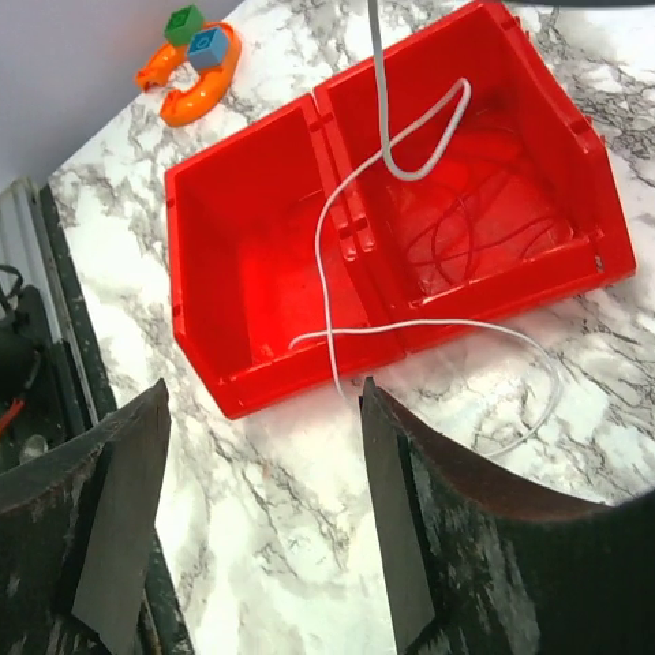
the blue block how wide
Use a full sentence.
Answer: The blue block measures 4.3 cm across.
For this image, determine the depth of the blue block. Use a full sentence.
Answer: The blue block has a depth from the camera of 51.5 cm.
